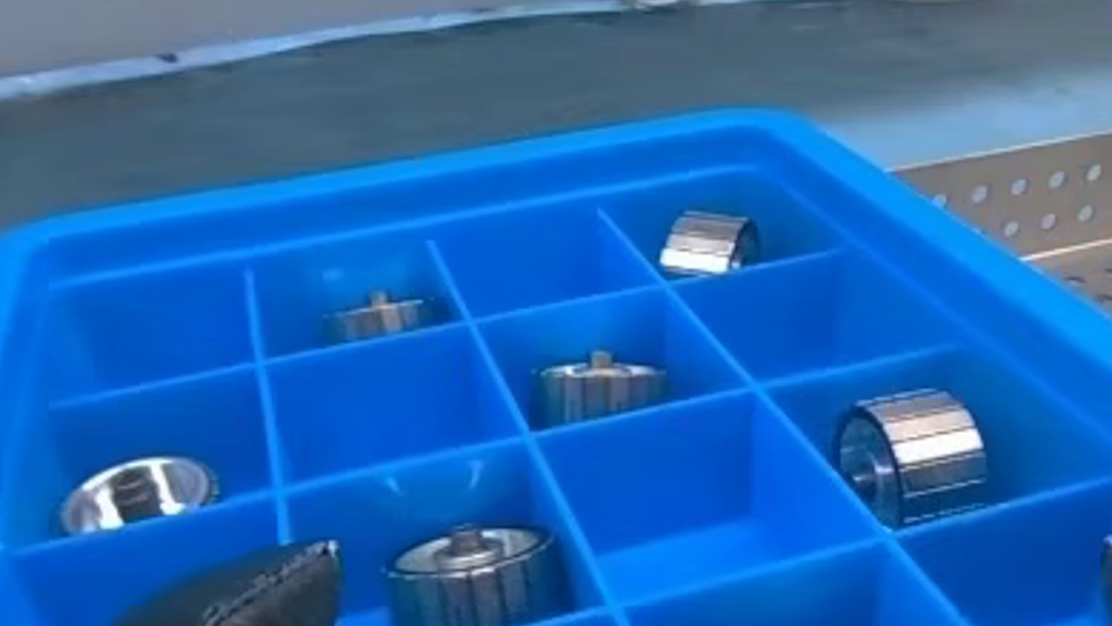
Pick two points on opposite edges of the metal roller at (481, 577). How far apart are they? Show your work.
Physical size ≈ 3.5 cm
Edges: (391, 601), (562, 556)
Apparent size = sqrt((562 - 391)^2 + (601 - 556)^2) = 177 px
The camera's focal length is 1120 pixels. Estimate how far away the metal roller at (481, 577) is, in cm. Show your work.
Depth = focal length * physical size / apparent size = 1120 * 3.5 / 177 = 22.1 cm
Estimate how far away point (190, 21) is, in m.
0.583
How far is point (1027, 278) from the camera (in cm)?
24.6
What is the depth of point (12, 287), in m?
0.274
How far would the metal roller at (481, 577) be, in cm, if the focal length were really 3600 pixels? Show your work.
Depth = focal length * physical size / apparent size = 3600 * 3.5 / 177 = 71.2 cm
